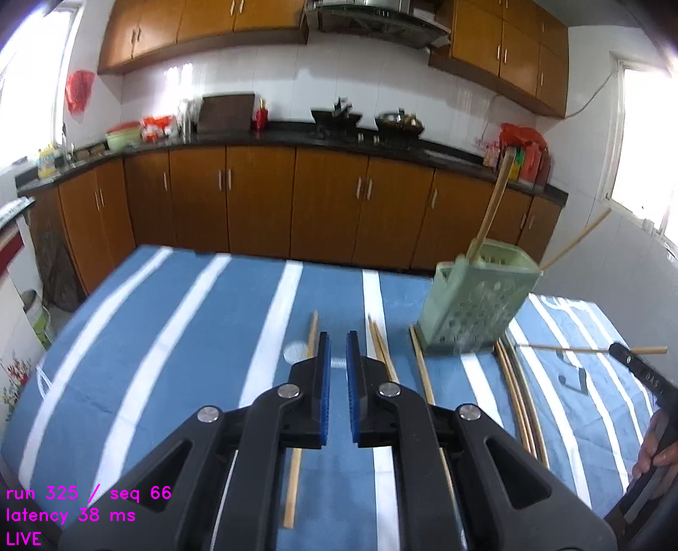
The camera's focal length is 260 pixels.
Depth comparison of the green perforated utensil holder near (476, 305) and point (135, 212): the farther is point (135, 212).
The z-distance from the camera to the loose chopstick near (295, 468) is 0.18 m.
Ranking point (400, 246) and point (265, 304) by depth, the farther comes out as point (400, 246).
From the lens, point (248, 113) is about 1.47 m away.
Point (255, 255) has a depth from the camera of 1.53 m.
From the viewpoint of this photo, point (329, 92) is 1.47 m away.
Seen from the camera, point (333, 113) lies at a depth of 1.22 m.
